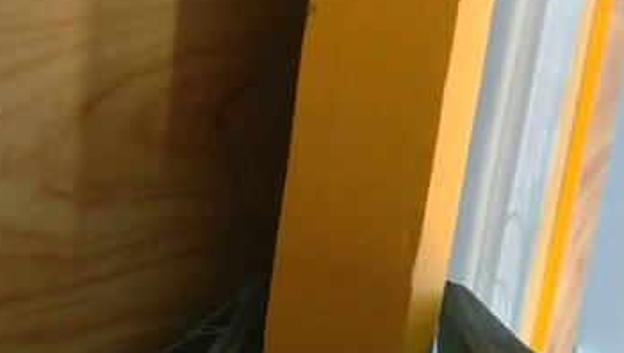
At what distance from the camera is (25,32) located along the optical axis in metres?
0.091

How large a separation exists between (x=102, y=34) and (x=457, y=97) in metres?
0.047

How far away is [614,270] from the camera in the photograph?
804mm

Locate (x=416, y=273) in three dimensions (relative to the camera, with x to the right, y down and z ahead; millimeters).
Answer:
(14, 13, 102)

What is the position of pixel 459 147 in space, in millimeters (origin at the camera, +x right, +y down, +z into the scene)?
(21, -4, 109)

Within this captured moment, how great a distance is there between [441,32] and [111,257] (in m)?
0.056

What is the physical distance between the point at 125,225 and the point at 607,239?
30.26 inches

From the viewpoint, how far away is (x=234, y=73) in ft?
0.428

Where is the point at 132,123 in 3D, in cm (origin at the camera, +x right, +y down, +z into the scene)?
(-2.5, -0.7, 11.0)

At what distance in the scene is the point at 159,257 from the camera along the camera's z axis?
0.121 m

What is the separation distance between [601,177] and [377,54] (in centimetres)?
63.6

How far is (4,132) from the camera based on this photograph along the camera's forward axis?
0.298ft

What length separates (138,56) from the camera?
10.8 centimetres

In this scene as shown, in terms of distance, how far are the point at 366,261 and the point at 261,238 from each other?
0.049m

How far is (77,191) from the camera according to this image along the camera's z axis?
0.103m

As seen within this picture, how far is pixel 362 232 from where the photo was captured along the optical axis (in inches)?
4.06

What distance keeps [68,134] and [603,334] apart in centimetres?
83.1

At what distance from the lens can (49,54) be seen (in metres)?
0.095
